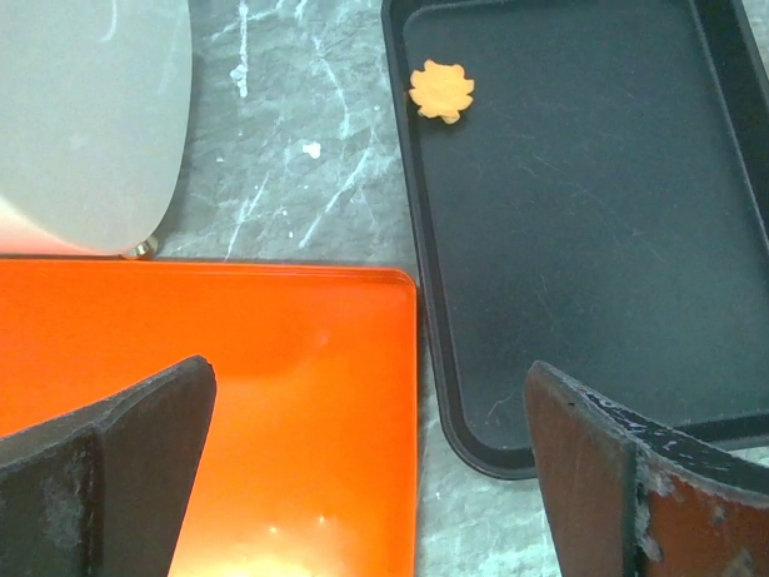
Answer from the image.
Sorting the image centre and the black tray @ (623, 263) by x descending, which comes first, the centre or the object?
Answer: the object
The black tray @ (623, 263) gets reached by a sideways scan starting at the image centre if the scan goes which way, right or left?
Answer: right
